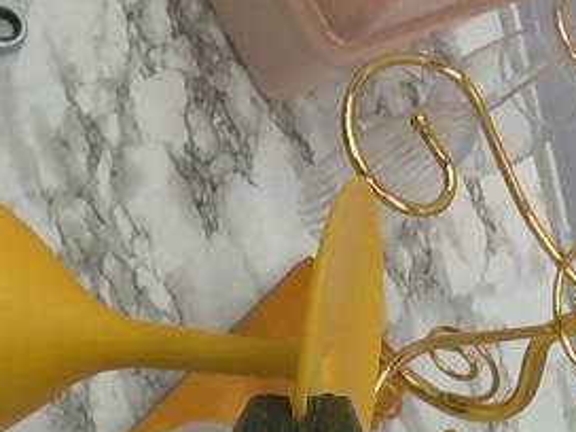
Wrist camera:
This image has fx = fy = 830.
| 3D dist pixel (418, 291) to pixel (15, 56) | 33.5 cm |
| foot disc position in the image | (344, 293) |
